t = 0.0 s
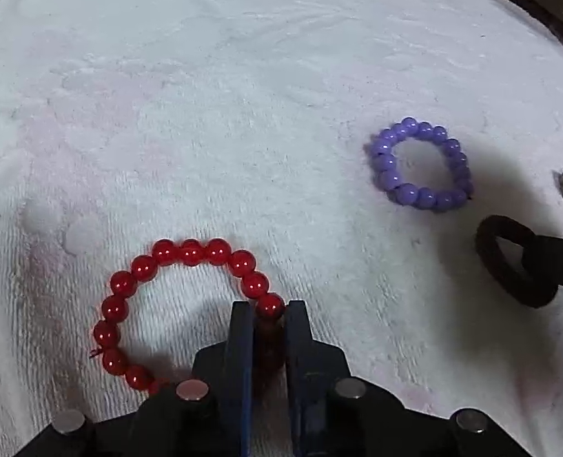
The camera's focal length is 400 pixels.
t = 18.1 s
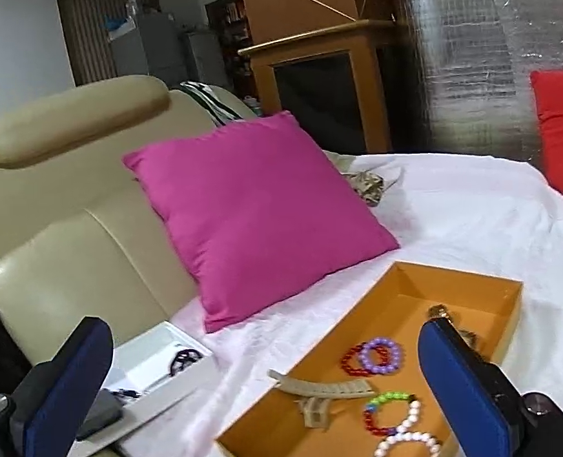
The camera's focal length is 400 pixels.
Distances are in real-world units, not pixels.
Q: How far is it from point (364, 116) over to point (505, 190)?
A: 0.500 meters.
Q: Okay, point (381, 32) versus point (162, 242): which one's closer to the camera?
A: Point (162, 242).
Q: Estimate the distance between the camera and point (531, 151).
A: 1.062 meters.
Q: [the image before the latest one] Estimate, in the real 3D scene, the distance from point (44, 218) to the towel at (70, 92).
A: 0.079 meters.
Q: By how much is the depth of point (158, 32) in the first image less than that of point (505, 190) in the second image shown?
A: 0.528 meters.
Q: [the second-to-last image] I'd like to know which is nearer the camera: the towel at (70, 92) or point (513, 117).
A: The towel at (70, 92).
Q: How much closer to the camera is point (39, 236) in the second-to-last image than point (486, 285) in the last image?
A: 0.344 meters.
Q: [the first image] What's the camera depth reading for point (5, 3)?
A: 0.244 meters.
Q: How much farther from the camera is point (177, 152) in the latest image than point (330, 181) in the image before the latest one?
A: 0.528 meters.
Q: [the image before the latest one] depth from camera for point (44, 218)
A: 0.136 meters.
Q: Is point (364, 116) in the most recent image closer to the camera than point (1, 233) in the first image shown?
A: No.
